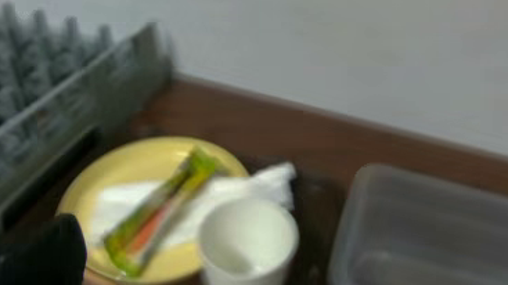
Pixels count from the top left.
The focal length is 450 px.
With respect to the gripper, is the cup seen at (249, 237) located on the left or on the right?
Left.
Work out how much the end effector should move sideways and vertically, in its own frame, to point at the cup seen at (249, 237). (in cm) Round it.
4 cm left, 20 cm down.
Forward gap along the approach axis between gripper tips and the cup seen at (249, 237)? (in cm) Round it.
Around 23 cm.
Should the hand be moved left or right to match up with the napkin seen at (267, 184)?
Left.
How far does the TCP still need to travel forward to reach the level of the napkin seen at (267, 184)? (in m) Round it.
Around 0.31 m.
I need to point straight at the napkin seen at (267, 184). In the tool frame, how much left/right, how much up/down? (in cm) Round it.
3 cm left, 21 cm down.
